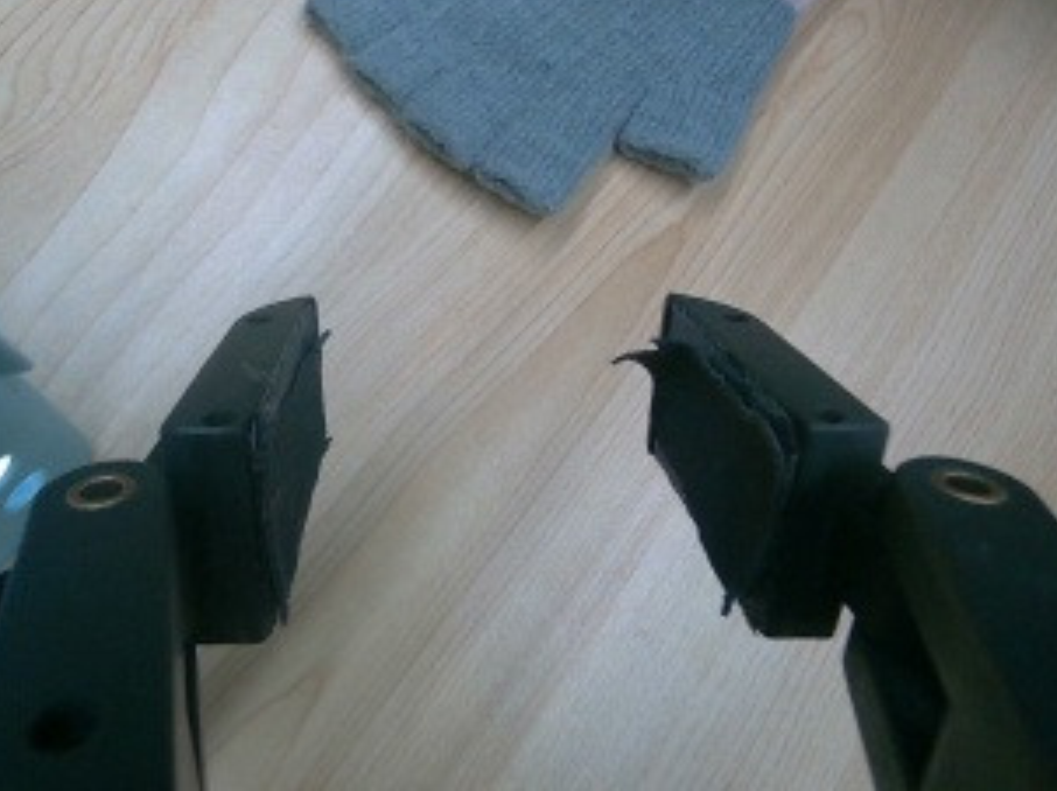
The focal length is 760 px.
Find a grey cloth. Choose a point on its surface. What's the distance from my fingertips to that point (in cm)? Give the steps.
Where the fingertips would meet: at (474, 338), depth ≈ 10.8 cm
Grey cloth: at (540, 57), depth ≈ 20.6 cm
Forward = object depth - fingertip depth = 20.6 - 10.8 = 9.8 cm
Right of the fingertips ≈ 2.2 cm
Down from the fingertips ≈ -8.1 cm
Distance = √(forward² + right² + down²) = √(9.8² + 2.2² + (-8.1)²) = 12.9 cm
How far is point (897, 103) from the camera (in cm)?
22.8
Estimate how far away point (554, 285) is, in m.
0.19
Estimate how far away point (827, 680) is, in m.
0.17
